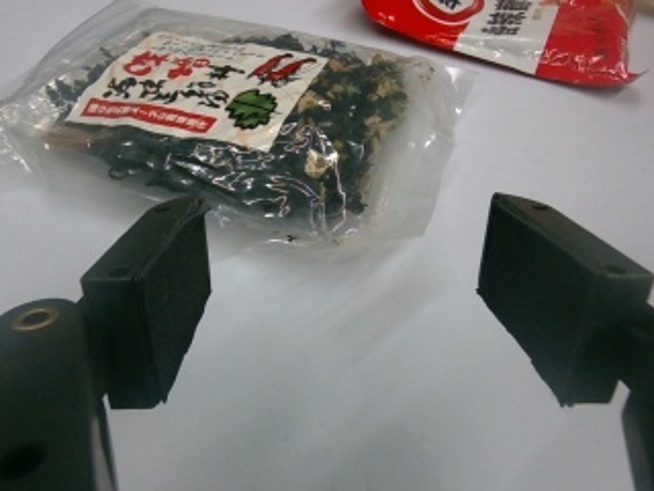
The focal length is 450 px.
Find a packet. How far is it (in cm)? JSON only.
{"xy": [554, 37], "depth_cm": 30.7}
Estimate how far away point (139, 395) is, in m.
0.080
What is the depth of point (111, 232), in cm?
20.9
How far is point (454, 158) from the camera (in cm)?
25.1
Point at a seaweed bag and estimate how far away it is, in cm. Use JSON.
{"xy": [287, 123], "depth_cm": 21.9}
